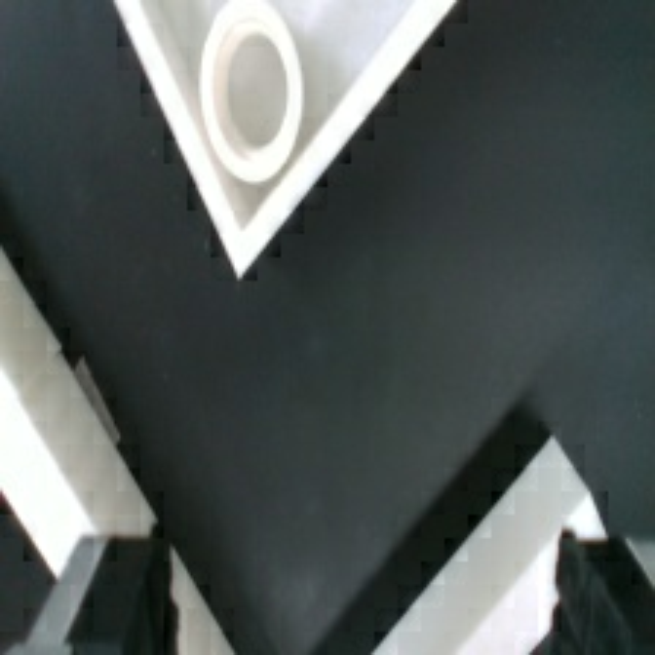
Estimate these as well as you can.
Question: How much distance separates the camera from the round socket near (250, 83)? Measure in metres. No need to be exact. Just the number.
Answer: 0.17

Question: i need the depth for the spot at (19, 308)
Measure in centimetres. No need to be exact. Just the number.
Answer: 18

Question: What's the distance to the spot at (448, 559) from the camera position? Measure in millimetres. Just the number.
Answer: 213

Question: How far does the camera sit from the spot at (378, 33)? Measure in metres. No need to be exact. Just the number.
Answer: 0.17

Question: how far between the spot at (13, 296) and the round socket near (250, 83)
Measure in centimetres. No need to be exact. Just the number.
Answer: 10

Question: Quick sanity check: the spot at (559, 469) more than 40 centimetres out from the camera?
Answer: No

